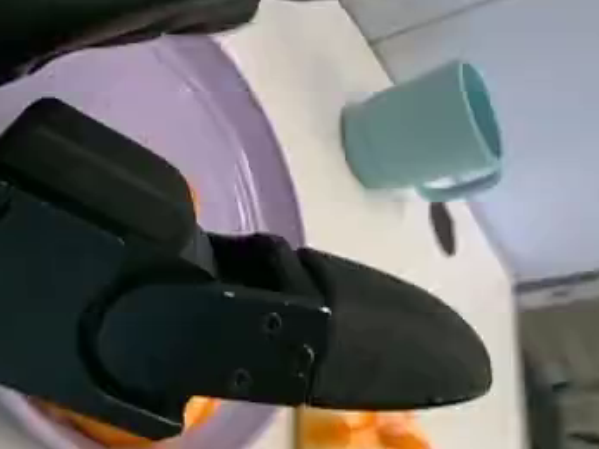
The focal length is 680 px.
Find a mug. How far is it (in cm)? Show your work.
Pixel: (425, 130)
Edge pixels: (353, 173), (494, 114)
Size in the image = √((494 − 353)² + (173 − 114)²) = 153 px
Real size ≈ 10.8 cm
Depth = focal length × real size ÷ size in the image = 680 × 10.8 ÷ 153 = 48.0 cm
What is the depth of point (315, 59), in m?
0.480
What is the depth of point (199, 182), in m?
0.314
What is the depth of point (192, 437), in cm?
25.7
